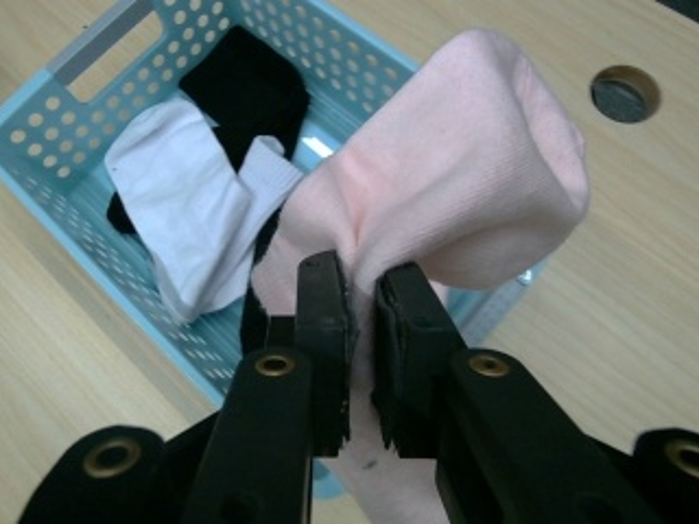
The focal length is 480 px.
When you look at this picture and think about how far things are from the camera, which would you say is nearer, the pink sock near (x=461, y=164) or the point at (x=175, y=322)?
the pink sock near (x=461, y=164)

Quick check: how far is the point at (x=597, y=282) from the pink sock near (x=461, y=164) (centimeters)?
26.8 centimeters

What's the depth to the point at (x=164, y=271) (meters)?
0.297 meters

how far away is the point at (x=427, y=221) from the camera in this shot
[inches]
3.9 inches

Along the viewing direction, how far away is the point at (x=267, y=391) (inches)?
2.5 inches

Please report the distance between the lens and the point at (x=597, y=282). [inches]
12.8 inches

